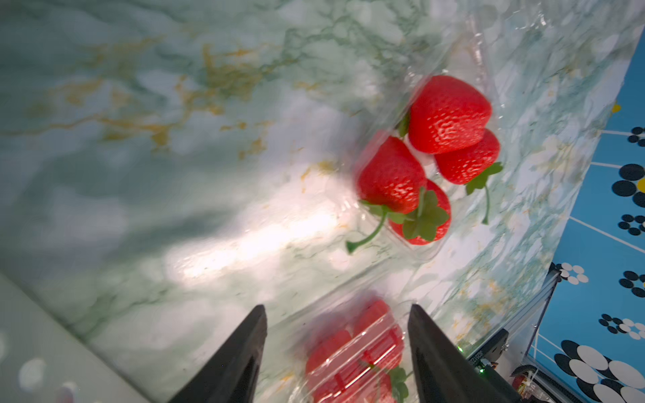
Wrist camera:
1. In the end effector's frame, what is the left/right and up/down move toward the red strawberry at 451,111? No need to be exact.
6 cm to the right, 7 cm up.
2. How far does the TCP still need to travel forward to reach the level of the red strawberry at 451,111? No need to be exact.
About 6 cm.
